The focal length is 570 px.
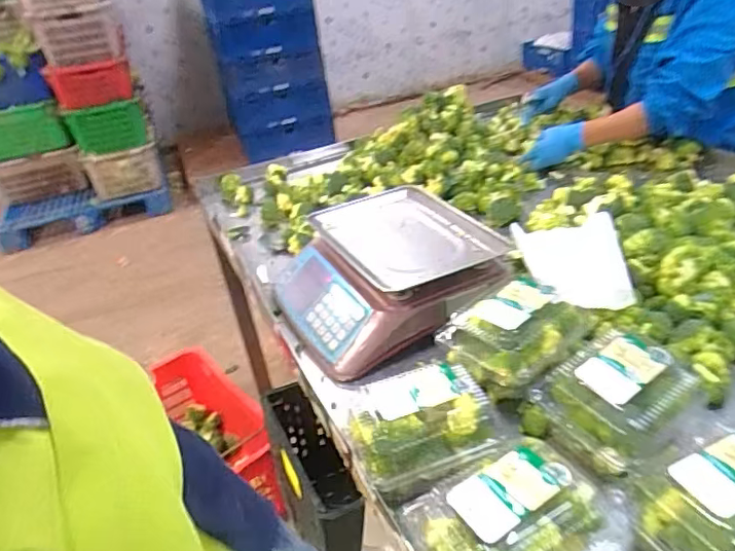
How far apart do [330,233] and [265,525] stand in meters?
0.80

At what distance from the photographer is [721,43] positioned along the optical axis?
1.23 meters

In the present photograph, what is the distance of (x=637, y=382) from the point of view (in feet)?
2.12

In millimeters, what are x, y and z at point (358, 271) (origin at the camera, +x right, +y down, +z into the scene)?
(-15, -6, 966)

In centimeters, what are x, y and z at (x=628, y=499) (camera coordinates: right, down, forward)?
(26.4, 22.6, 57.1)

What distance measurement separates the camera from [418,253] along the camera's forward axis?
1.01 meters

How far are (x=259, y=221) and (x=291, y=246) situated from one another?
0.23 meters

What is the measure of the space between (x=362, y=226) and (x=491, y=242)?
0.790 ft

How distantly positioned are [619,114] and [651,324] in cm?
74.2

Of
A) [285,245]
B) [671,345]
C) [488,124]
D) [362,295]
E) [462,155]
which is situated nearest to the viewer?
[671,345]

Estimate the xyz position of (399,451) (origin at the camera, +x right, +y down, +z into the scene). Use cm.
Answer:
(3.6, 19.9, 64.9)

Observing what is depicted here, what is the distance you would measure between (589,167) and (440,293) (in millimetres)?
808

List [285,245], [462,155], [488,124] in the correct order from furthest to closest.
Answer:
[488,124] → [462,155] → [285,245]

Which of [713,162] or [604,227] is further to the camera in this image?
[713,162]

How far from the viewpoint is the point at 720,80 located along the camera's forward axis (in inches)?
49.41

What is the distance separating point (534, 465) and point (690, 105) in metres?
1.10

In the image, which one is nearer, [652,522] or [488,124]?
[652,522]

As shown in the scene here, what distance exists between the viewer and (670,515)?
1.798ft

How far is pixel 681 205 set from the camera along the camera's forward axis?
114.2 centimetres

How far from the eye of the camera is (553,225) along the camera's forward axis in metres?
1.08

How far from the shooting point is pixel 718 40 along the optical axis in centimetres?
122.8

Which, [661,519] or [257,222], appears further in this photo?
[257,222]

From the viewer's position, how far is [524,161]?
4.919 ft
